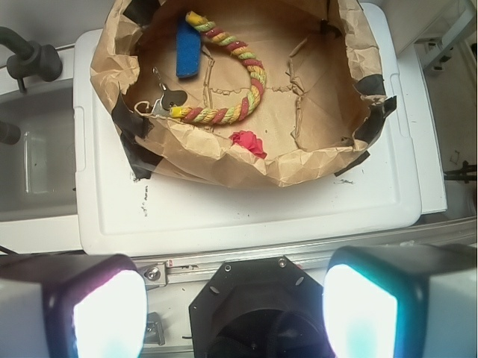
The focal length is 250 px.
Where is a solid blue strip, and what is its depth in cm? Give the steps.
Position in the image: (187, 48)
Edge pixels: (188, 24), (188, 77)
Size in pixels = 77 - 24 = 53 px
Real size ≈ 6.4 cm
Depth = focal length · real size / size in pixels = 250 · 6.4 / 53 = 30.2 cm
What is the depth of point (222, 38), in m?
0.294
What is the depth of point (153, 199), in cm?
31.0
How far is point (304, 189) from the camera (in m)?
0.309
